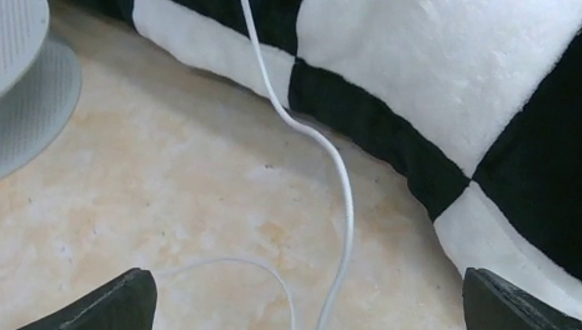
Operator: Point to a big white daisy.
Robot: Not in this picture.
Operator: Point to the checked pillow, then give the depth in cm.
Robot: <470, 29>, 28 cm
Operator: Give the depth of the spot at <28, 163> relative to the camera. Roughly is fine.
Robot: ~43 cm.
